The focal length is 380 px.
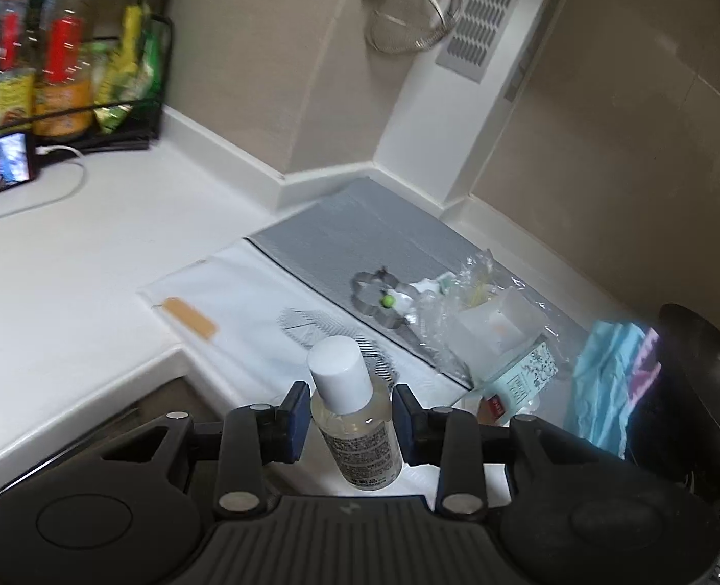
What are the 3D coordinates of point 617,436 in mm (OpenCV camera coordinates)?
(145, 80, 165)

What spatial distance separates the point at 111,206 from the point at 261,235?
0.684ft

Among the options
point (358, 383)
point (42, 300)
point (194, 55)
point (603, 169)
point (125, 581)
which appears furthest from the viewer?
point (603, 169)

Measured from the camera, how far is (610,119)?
50.7cm

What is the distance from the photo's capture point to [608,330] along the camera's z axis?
19.6 cm

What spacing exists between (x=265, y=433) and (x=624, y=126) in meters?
0.718

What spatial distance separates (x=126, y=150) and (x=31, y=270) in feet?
1.057

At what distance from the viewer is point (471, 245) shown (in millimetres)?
585

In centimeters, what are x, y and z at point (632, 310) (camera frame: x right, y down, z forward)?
(53.6, 3.3, 60.1)

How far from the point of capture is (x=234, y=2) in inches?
15.53

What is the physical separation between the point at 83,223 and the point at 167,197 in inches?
4.97

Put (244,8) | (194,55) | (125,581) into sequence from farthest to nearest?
(194,55)
(244,8)
(125,581)

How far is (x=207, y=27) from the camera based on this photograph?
0.434m

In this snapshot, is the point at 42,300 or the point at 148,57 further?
the point at 148,57

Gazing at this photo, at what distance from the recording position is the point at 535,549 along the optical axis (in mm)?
44

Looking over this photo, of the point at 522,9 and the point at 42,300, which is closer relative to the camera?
the point at 42,300

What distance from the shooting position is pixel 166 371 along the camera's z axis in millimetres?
293

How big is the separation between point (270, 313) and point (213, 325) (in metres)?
0.060

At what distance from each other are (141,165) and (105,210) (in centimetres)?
14.0

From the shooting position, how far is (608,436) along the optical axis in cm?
17.0

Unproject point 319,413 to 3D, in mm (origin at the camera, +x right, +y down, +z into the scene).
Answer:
(-15, 44, 134)

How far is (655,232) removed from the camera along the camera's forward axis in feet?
1.747
